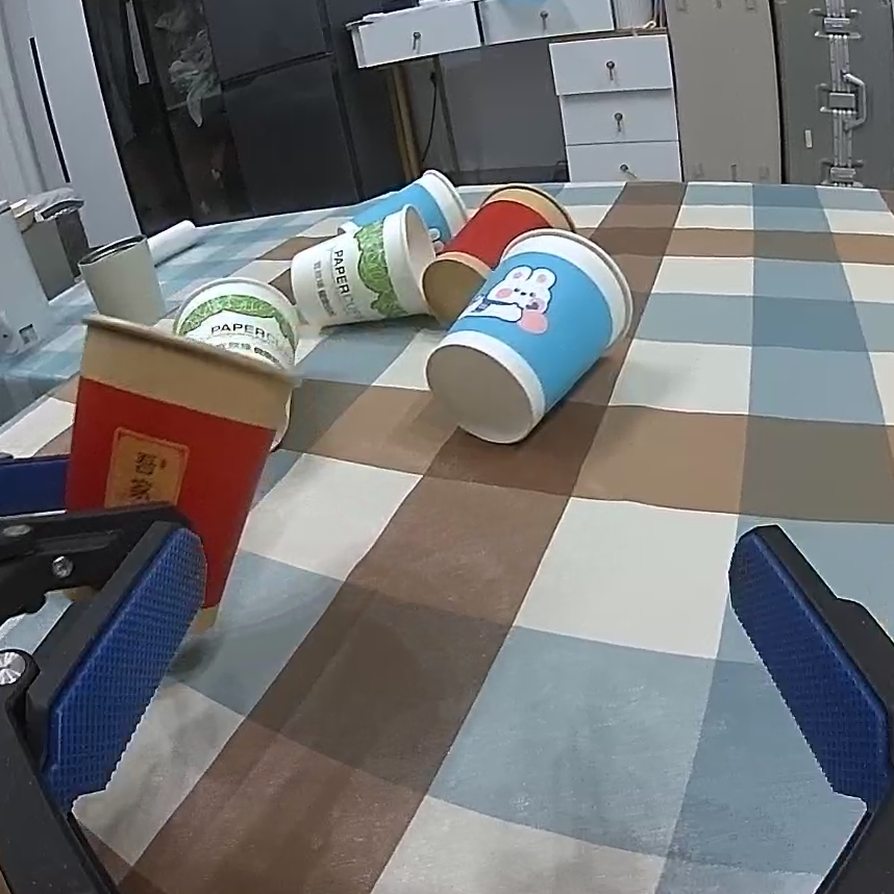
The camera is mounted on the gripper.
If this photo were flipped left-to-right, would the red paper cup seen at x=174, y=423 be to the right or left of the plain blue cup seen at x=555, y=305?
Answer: right
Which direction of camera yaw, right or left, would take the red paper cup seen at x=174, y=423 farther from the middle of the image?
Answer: right
